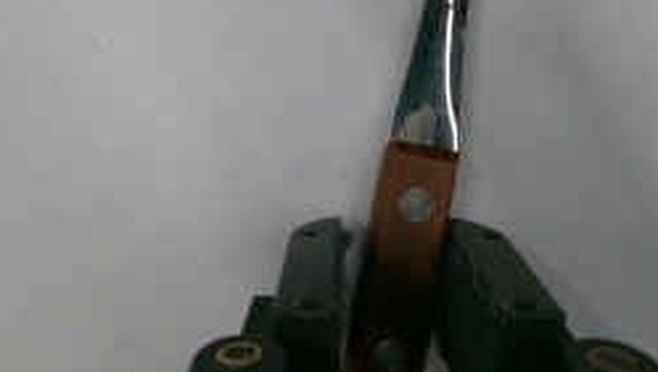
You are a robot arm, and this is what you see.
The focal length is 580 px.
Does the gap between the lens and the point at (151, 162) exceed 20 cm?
no
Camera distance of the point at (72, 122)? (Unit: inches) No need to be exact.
4
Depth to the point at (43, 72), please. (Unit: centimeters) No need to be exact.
11
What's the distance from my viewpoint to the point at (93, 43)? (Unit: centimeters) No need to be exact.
11
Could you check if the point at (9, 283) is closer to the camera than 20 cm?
yes
